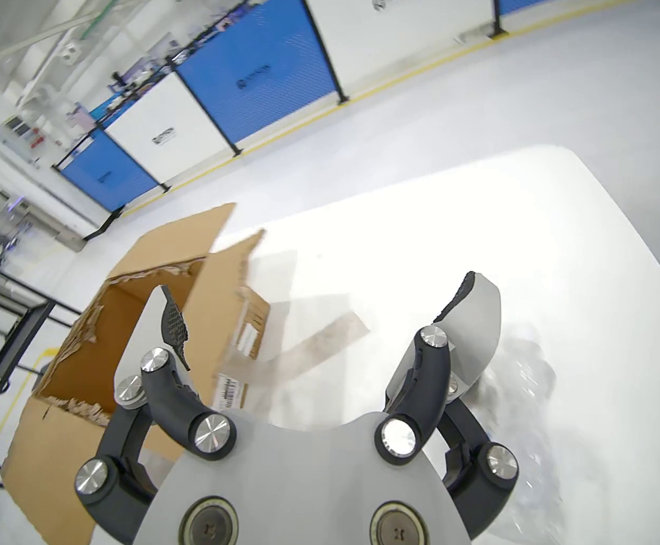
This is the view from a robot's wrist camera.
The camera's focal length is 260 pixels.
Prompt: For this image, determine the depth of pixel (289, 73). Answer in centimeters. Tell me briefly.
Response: The estimated depth of pixel (289, 73) from the camera is 231.6 cm.

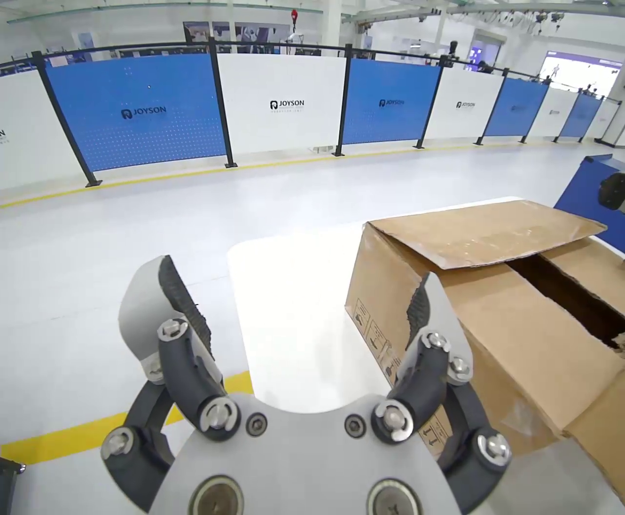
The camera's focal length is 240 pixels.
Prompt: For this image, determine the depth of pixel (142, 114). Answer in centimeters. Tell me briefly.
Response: The estimated depth of pixel (142, 114) from the camera is 207.4 cm.

